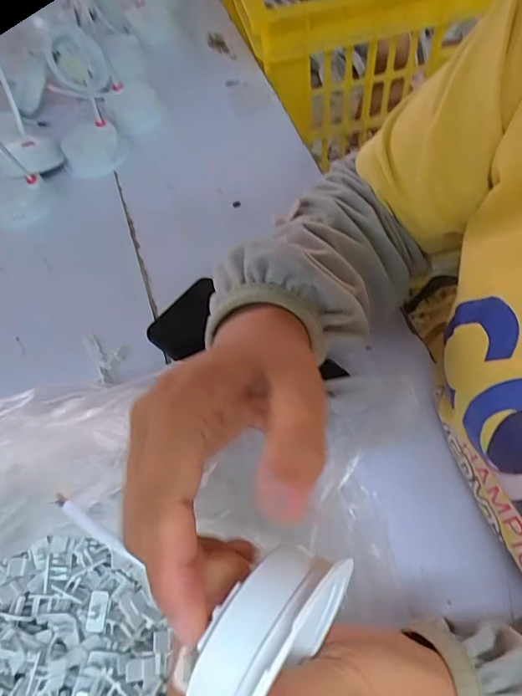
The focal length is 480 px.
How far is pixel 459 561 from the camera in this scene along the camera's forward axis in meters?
0.311

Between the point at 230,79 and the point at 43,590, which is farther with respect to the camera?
the point at 230,79

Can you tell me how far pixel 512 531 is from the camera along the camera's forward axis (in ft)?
0.899

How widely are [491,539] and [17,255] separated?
18.98 inches

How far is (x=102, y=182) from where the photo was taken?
20.32 inches

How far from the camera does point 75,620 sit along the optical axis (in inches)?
10.86

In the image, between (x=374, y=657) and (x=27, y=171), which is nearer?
(x=374, y=657)

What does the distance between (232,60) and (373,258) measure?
435 millimetres

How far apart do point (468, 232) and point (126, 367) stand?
27.3 cm

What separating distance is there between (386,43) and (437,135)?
390mm

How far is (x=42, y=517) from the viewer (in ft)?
0.939

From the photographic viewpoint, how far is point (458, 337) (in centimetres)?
26.9

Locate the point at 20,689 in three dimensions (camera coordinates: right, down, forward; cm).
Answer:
(-13.2, 18.7, 26.3)

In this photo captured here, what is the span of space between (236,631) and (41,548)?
195 mm

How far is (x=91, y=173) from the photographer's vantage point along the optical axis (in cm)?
51.5

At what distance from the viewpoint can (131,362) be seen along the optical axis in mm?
398

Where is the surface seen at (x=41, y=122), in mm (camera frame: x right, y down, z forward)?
(-260, -267, 568)

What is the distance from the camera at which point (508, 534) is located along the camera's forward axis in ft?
0.910

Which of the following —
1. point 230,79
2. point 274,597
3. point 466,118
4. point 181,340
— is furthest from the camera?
point 230,79

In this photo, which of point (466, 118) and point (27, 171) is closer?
point (466, 118)

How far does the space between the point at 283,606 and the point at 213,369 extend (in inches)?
3.06

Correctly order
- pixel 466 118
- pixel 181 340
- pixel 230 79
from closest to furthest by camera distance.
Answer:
pixel 466 118 → pixel 181 340 → pixel 230 79

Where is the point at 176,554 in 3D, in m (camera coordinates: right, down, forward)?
(-0.024, 0.060, 0.139)
